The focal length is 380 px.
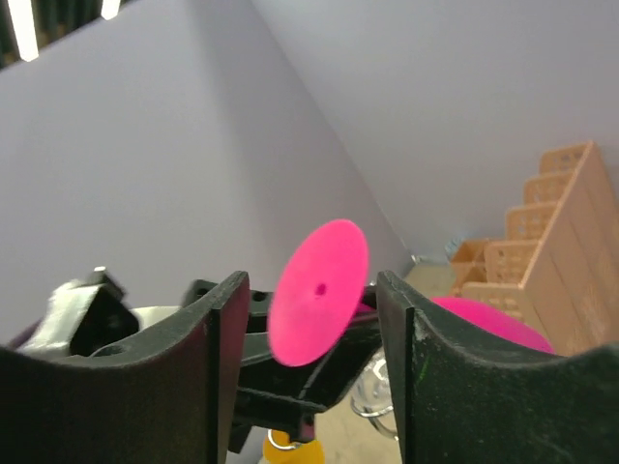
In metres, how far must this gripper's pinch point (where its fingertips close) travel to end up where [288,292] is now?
0.060

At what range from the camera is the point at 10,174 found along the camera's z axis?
674 mm

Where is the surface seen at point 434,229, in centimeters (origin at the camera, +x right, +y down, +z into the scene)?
(31.2, -2.0, 99.9)

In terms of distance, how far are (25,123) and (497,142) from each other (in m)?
0.871

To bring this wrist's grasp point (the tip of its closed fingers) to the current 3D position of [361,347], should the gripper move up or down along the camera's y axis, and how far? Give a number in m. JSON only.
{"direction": "down", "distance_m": 0.044}

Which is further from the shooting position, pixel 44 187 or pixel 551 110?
pixel 44 187

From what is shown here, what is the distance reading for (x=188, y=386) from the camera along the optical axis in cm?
7.9

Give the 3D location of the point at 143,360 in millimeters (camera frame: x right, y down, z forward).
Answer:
(-29, 21, 63)

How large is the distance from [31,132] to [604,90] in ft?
3.114

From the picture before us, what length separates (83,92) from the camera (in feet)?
2.385

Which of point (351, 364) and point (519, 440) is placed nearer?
point (519, 440)

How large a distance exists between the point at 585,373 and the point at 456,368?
0.094ft

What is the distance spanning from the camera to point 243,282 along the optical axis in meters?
0.134

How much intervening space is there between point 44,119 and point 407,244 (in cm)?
92.0

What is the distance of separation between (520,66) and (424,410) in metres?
0.666

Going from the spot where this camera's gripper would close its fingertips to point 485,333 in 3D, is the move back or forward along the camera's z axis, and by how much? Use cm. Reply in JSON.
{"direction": "back", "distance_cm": 6.4}

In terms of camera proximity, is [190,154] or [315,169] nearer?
[190,154]

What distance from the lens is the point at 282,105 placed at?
93.5cm

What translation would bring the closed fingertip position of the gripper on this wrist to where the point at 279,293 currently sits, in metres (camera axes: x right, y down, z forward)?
(-0.020, 0.016, 0.065)

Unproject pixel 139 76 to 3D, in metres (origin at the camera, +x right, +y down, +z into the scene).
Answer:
(-0.363, -0.330, 0.775)

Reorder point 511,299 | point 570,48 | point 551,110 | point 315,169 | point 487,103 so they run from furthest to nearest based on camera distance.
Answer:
point 315,169
point 487,103
point 551,110
point 570,48
point 511,299

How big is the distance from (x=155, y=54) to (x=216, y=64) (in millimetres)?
129

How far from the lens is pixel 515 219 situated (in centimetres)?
57.3

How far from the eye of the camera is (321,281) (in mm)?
187

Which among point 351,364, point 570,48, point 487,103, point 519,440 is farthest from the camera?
point 487,103

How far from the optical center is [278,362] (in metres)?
0.217

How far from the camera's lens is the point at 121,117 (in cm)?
76.0
